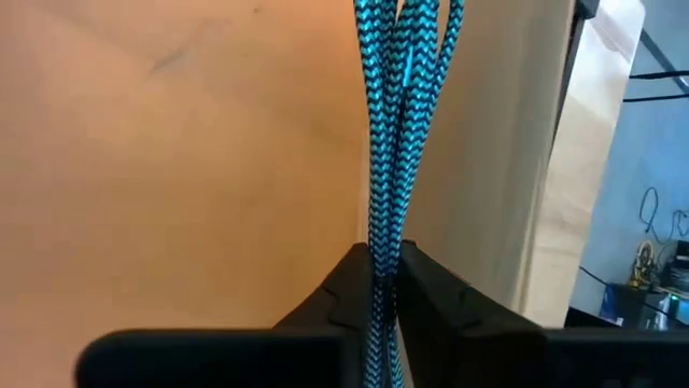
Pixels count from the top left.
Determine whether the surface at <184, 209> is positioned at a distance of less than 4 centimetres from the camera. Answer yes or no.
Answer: no
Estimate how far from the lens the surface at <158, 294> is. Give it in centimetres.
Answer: ~10.3 centimetres
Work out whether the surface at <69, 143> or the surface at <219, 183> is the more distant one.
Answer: the surface at <219, 183>
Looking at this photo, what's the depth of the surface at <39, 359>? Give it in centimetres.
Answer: ~9.0 centimetres
